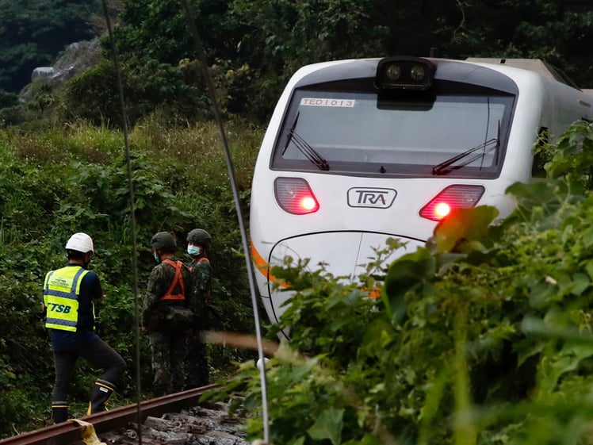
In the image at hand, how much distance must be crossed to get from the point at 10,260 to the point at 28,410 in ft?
15.4

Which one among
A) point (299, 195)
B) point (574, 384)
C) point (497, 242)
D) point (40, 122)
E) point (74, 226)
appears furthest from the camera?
point (40, 122)

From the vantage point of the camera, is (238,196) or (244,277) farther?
(244,277)

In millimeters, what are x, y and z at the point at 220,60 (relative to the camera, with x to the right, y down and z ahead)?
(-1838, -3927, 55240)

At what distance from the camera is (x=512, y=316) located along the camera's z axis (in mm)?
5288

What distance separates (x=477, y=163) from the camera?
1559cm

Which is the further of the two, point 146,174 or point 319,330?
point 146,174

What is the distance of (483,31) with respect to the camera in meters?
49.9

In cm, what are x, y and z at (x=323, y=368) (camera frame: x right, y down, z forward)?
(7, 39, 603)

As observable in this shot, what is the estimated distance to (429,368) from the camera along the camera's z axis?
519cm

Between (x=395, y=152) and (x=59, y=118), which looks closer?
(x=395, y=152)

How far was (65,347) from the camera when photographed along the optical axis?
1690 cm

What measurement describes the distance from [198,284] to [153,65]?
1227 inches

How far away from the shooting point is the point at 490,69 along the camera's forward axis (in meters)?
16.5

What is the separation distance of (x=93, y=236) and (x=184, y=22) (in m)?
29.7

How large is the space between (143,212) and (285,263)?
70.3 feet

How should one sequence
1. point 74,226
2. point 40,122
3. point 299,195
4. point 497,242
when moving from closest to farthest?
point 497,242 → point 299,195 → point 74,226 → point 40,122

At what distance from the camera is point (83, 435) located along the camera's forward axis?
14.1 meters

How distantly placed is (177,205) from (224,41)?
2910cm

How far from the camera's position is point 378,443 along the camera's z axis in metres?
5.26

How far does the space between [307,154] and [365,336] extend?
34.3 ft

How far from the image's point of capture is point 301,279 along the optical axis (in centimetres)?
675

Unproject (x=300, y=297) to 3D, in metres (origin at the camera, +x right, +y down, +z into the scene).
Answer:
(0.01, 0.21, 6.48)
